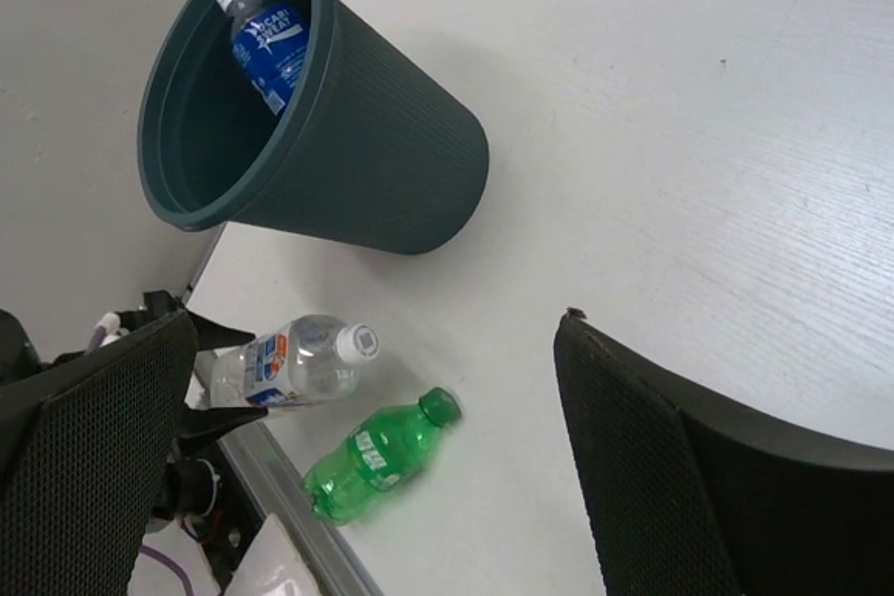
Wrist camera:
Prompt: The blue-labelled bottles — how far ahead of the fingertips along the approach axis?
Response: That'd be 33.5 cm.

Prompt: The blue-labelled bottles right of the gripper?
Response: no

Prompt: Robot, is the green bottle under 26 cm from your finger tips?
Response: no

